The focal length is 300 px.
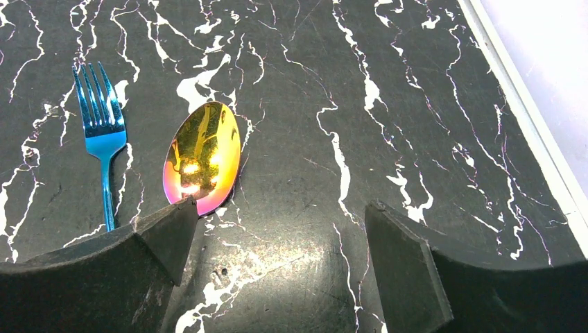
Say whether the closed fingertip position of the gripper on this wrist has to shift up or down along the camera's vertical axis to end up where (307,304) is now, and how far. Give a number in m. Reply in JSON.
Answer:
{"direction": "down", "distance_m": 0.056}

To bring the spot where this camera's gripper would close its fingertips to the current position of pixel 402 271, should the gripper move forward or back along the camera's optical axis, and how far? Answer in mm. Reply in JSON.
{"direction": "back", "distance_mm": 50}

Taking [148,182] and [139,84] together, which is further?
[139,84]

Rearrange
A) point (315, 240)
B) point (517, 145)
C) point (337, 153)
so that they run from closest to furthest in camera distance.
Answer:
1. point (315, 240)
2. point (337, 153)
3. point (517, 145)

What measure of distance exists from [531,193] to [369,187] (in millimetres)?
117

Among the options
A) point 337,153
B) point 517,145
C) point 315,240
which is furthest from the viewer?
point 517,145

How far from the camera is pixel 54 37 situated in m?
0.214

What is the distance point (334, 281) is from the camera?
0.169 m

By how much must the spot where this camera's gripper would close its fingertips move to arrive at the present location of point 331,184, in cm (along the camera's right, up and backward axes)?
(3.2, 0.8, -4.3)

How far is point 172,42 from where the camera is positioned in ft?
0.734

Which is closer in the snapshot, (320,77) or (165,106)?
(165,106)

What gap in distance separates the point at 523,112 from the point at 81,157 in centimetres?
32.5

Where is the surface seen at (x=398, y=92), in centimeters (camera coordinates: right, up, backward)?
(7.9, 5.9, -22.8)

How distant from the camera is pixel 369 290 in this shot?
169 mm

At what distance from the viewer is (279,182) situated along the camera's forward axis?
7.43 inches

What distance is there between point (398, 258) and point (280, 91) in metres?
0.150

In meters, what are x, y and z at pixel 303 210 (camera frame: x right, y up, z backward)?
(0.005, -0.025, -0.183)

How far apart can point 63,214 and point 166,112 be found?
0.084 meters

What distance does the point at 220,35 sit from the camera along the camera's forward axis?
0.232 metres

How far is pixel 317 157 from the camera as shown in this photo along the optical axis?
19.9 cm

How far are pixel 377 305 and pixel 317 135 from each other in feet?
0.362

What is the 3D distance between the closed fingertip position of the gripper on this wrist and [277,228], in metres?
0.033

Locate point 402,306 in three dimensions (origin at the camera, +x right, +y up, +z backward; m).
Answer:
(0.036, -0.046, -0.100)

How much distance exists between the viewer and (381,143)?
20.9 centimetres

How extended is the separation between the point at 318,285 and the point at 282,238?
0.107 feet

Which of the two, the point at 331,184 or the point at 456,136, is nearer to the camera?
the point at 331,184

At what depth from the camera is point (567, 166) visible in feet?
0.789
